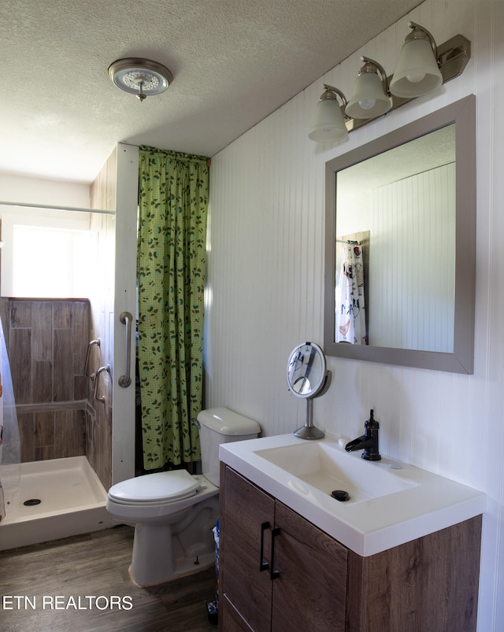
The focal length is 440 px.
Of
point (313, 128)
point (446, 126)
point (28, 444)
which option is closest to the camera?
point (446, 126)

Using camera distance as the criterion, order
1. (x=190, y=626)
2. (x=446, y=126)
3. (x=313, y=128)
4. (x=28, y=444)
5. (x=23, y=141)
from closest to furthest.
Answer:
(x=446, y=126), (x=313, y=128), (x=190, y=626), (x=23, y=141), (x=28, y=444)

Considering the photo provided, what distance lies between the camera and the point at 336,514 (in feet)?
3.60

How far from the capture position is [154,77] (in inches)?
74.4

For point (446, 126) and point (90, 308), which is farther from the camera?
point (90, 308)

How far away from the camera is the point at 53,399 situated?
11.9 feet

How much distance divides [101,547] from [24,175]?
109 inches

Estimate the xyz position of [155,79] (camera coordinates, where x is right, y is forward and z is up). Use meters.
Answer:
(-0.42, 1.90, 1.02)

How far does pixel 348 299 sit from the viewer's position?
1711 millimetres

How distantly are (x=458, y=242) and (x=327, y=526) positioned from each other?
2.87 feet

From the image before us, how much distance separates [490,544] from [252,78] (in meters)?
1.92

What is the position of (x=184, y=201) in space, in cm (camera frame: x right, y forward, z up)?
(-44, 291, 76)

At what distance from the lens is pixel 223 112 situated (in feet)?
7.44

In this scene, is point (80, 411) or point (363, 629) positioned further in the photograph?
point (80, 411)

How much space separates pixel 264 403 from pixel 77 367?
6.87ft

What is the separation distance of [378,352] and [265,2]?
4.03 ft

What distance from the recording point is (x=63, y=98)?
214 centimetres

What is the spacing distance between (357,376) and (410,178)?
73cm

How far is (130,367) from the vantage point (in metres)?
2.74

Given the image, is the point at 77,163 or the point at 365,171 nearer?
the point at 365,171

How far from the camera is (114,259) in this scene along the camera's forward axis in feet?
9.00

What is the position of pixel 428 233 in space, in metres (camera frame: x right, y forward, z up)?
(0.56, 1.39, 0.26)

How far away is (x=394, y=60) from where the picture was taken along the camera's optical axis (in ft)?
5.04
